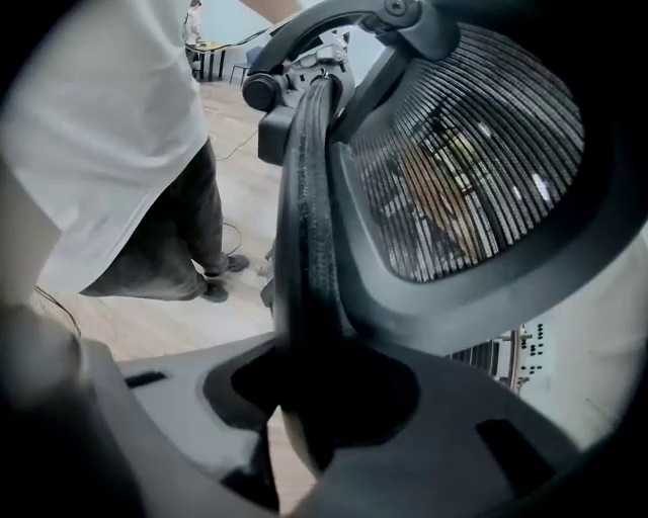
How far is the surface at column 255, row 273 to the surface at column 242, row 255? That's roughly 0.165 m.
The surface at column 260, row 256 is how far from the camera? Somewhere near 1.085 m.
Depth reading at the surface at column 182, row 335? It's roughly 0.721 m from the lens.
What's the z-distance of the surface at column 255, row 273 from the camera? Approximately 1.032 m.
